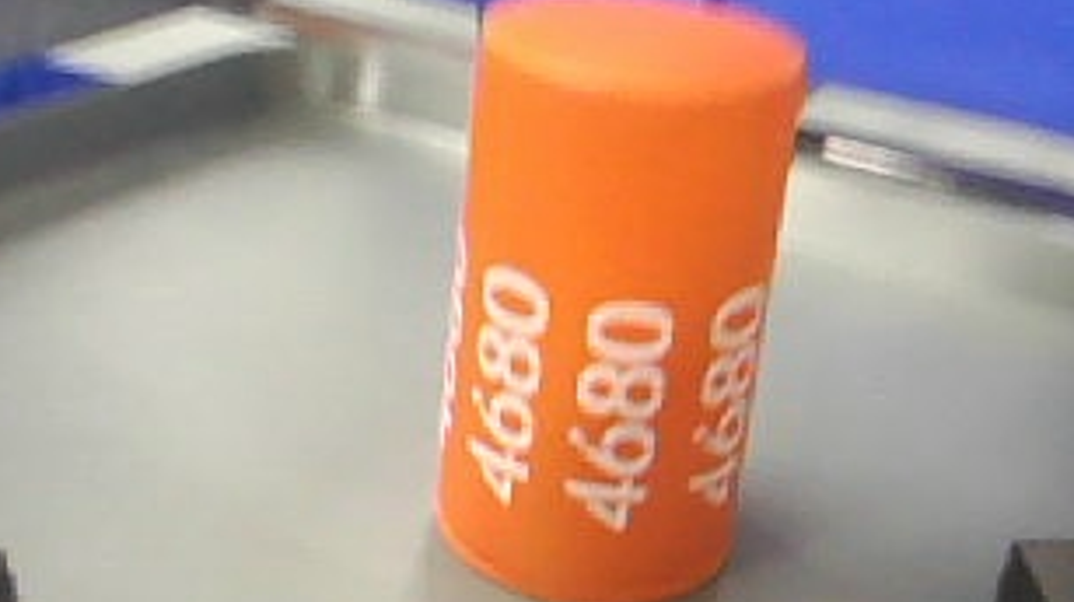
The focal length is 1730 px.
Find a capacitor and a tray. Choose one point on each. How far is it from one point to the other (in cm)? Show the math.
Capacitor: pixel (617, 292), depth ~ 24.1 cm
Tray: pixel (103, 435), depth ~ 29.4 cm
Gap across the image ~ 8.8 cm
Depth gap = 29.4 - 24.1 = 5.3 cm
Total distance = sqrt(gap across the image**2 + depth gap**2) = sqrt(8.8**2 + 5.3**2) = 10.3 cm
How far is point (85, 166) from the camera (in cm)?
39.9
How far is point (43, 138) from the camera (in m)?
0.39
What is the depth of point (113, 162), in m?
0.41
